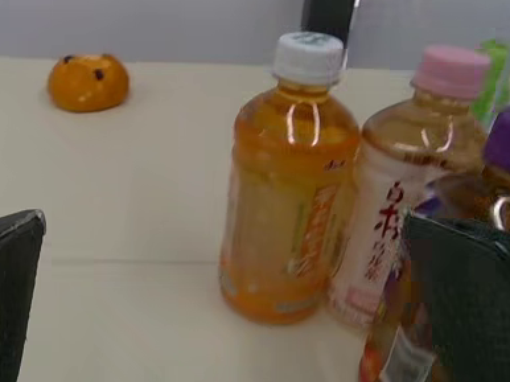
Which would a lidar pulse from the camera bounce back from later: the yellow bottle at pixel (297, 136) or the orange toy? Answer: The orange toy.
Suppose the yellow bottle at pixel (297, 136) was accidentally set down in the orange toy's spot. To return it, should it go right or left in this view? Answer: Right.
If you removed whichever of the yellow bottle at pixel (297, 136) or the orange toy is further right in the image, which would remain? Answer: The orange toy.
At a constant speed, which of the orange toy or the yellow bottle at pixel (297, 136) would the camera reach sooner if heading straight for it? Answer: The yellow bottle.
